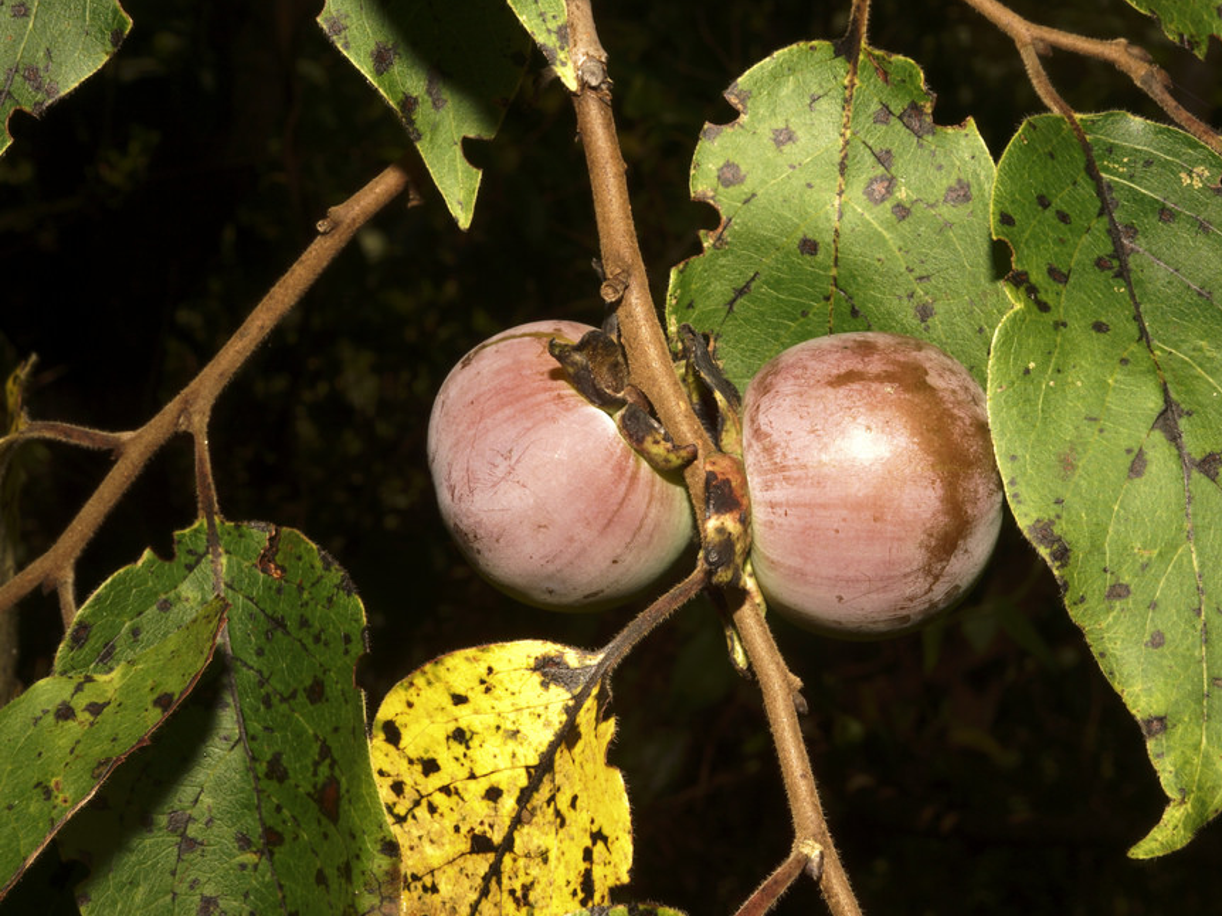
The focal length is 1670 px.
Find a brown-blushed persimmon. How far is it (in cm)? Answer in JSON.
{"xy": [866, 484], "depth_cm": 21.3}
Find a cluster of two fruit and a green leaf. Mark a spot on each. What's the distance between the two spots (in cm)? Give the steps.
Cluster of two fruit: pixel (807, 465), depth ≈ 21.4 cm
Green leaf: pixel (1168, 445), depth ≈ 19.9 cm
Difference across the image ≈ 4.2 cm
Depth difference = 21.4 - 19.9 = 1.5 cm
Distance = √(difference across the image² + depth difference²) = √(4.2² + 1.5²) = 4.5 cm
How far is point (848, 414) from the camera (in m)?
0.21
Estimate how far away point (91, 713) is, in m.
0.22
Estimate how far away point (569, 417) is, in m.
0.22
